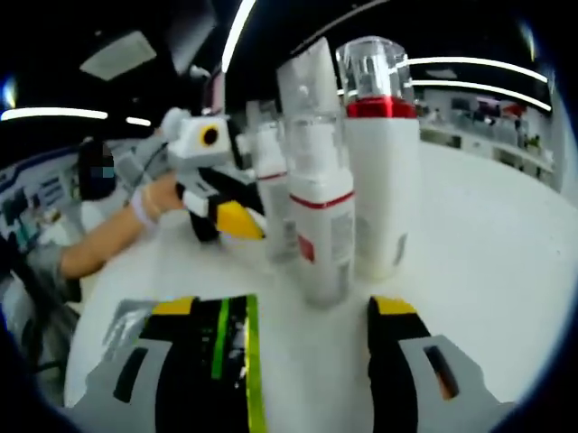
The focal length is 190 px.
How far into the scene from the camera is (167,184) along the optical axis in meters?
0.24

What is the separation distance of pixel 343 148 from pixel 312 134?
0.02 metres

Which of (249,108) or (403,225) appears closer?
(403,225)

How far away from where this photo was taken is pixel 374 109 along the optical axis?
86 mm

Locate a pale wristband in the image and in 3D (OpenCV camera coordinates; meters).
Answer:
(139, 207), at (-0.239, -0.014, 0.246)

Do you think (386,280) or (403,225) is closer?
(403,225)

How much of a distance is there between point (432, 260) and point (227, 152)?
267 mm

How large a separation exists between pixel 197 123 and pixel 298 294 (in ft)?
0.69

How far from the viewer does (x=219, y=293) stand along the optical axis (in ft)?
0.50

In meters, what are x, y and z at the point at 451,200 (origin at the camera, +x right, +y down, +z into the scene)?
(0.257, -0.024, 0.217)

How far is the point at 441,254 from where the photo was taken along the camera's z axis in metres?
0.14

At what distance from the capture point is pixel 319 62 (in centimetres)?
11.3

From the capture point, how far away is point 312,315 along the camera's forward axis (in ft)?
0.40

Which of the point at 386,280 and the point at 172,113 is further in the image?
the point at 172,113

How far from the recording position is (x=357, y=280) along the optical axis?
0.14 m

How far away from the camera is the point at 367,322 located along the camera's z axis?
0.351ft

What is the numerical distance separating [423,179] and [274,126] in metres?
0.32

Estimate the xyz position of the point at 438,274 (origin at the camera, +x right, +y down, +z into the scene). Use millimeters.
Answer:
(130, 50, 121)
